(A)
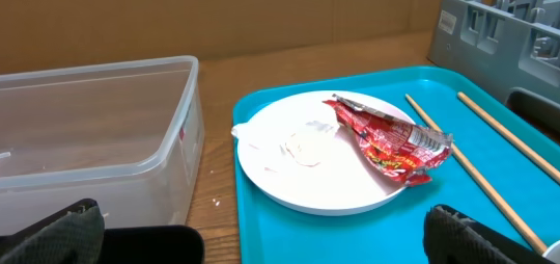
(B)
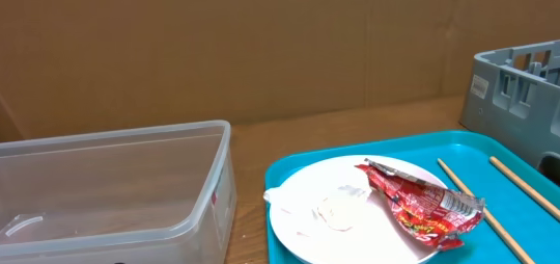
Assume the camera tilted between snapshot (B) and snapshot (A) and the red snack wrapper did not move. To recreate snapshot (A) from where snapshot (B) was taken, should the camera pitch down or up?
down

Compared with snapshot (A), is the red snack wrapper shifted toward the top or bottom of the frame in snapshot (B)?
bottom

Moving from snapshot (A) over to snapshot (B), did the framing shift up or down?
up

